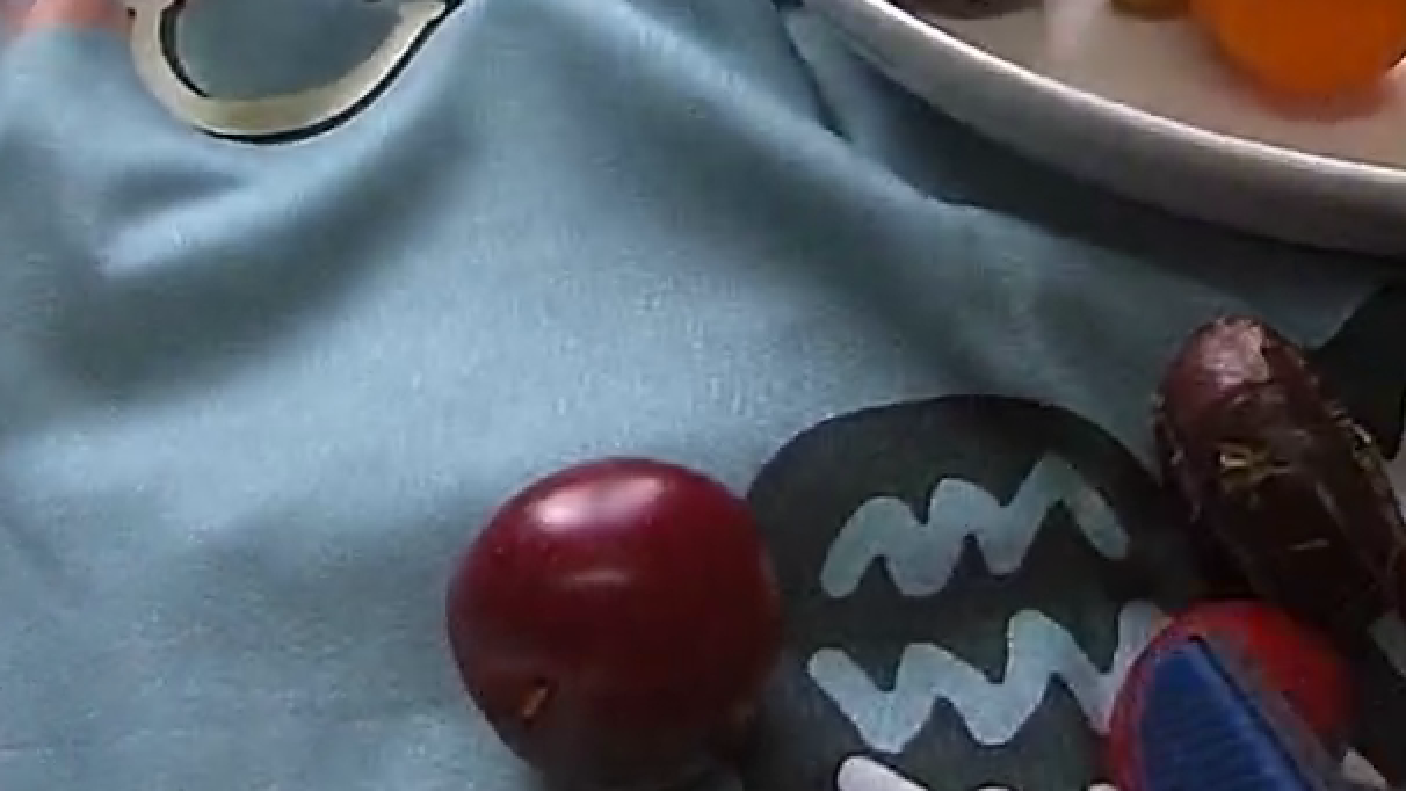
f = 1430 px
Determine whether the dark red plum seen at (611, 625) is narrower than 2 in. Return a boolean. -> True
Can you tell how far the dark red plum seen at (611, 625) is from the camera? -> 151 mm
